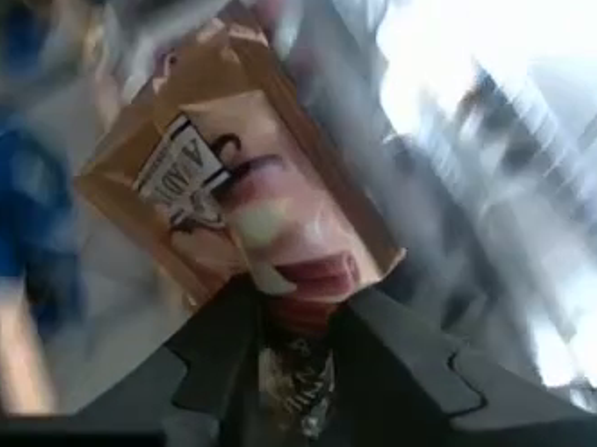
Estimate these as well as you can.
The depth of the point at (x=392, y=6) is 4.02m.
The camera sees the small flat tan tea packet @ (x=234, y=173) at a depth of 0.09m.
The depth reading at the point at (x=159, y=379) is 0.07m.
